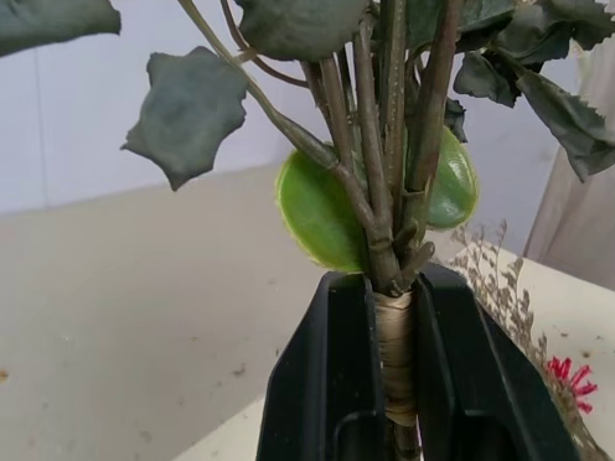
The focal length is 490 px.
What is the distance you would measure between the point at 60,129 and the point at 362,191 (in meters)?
0.564

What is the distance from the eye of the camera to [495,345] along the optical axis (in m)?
0.070

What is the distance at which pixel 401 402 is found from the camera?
8.5cm

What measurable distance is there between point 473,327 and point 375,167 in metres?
0.031

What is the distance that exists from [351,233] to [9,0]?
0.230 ft

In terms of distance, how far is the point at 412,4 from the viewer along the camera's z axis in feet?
0.288

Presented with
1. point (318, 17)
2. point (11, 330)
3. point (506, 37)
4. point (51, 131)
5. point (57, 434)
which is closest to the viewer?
point (318, 17)

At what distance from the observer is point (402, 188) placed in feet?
0.287

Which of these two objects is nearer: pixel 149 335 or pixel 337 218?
pixel 337 218

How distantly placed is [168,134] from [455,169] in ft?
0.187

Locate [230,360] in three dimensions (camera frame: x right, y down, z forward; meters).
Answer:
(-0.061, 0.103, 0.390)

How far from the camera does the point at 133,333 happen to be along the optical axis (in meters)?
0.404

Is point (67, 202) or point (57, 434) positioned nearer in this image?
point (57, 434)

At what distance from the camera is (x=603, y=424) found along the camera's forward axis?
1.206 feet

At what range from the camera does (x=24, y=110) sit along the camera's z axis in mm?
525

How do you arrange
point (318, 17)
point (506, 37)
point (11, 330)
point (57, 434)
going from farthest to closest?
point (11, 330) → point (57, 434) → point (506, 37) → point (318, 17)

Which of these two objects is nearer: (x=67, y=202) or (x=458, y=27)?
(x=458, y=27)

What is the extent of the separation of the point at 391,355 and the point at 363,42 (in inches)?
2.14

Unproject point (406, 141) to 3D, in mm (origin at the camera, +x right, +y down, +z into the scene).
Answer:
(18, -16, 88)

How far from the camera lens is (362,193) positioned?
8.6 cm

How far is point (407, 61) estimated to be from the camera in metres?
0.090

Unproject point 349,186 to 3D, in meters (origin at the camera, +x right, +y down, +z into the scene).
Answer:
(0.007, -0.008, 0.086)

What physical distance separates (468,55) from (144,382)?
12.96 inches
